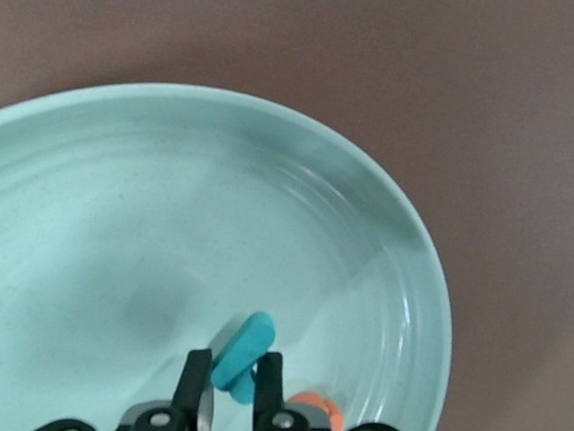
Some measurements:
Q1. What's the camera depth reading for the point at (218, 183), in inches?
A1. 6.1 inches.

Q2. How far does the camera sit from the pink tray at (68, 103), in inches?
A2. No pink tray visible.

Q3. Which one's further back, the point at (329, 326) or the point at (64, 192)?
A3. The point at (329, 326).

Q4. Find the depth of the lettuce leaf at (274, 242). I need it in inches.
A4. Not in the image.

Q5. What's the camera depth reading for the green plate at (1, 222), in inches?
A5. 5.4 inches.

